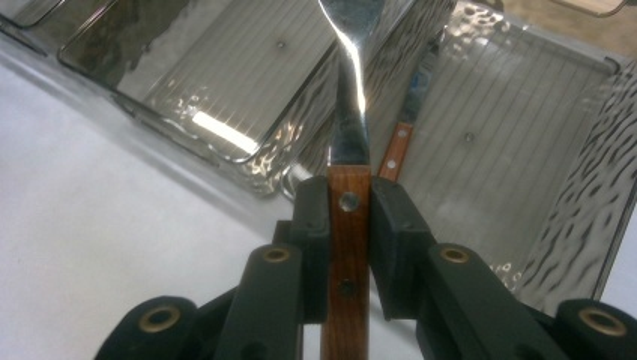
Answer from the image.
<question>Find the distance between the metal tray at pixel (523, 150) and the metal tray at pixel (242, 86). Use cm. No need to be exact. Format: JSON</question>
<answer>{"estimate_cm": 23}</answer>
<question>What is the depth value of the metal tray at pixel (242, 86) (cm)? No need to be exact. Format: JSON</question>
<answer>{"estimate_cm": 28}</answer>
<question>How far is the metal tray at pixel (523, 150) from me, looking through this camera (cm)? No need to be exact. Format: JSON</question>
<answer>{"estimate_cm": 25}</answer>
